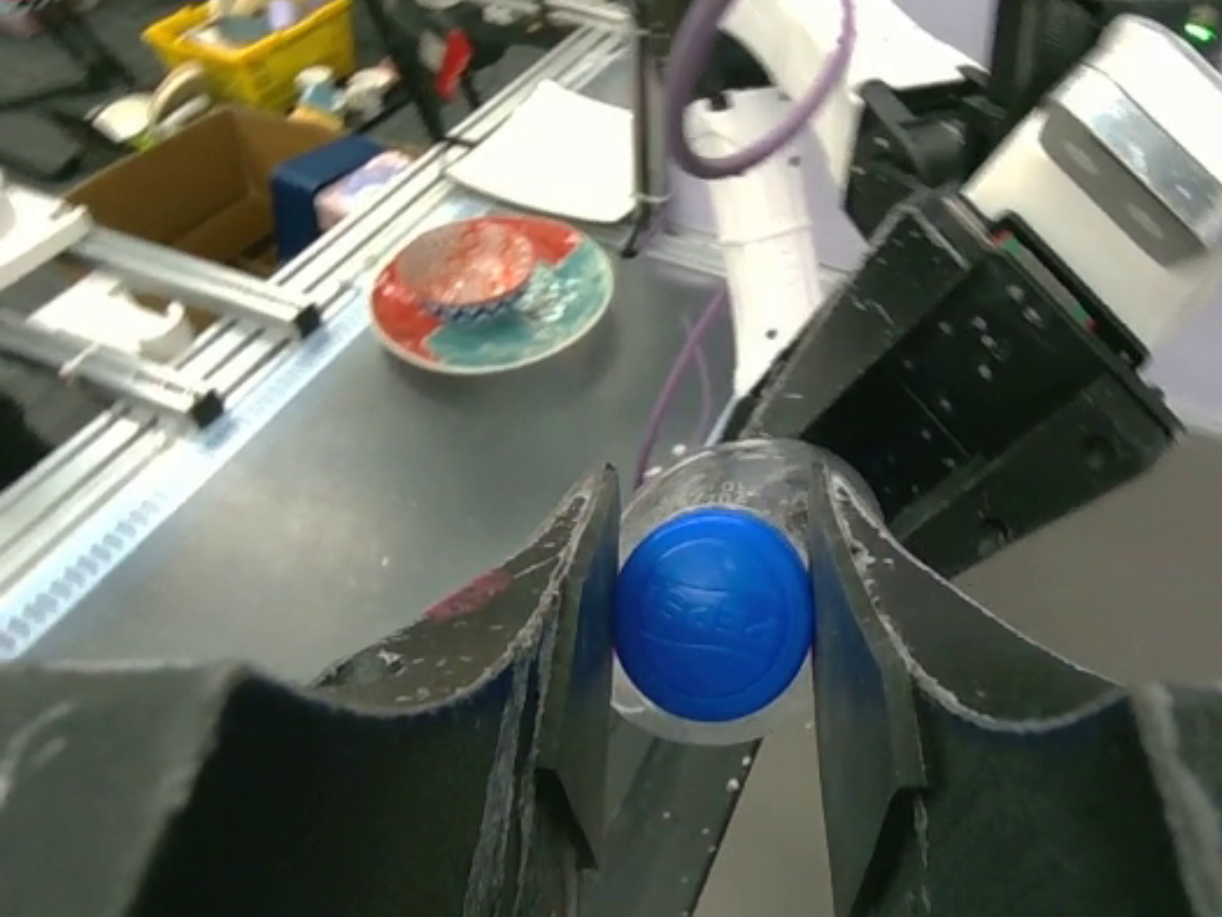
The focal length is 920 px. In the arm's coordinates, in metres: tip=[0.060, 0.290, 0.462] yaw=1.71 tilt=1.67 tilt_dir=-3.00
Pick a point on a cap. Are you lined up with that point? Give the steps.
Cap: pixel (713, 610)
Spot straight below the gripper: below the image
Offset right in the image ≈ -0.002 m
Offset up in the image ≈ -0.027 m (measured in the arm's xy plane; from this camera angle, the point appears above the landing spot)
Image right, in the arm's axes = (cos(yaw), sin(yaw)) = (cos(1.71), sin(1.71)) = (-0.139, 0.990)
Image up, in the arm's axes = (-sin(yaw), cos(yaw)) = (-0.990, -0.139)
Move = offset right · image right + offset up · image up = -0.002 · (-0.139, 0.990) + (-0.027) · (-0.990, -0.139) = (0.027, 0.002) m
New position = tip + move = (0.060, 0.290) + (0.027, 0.002) = (0.087, 0.292) m
Length of the move = √(0.027² + 0.002²) = 0.027 m
Lined up (within 0.02 m)? 0.027 ≥ 0.02, so no
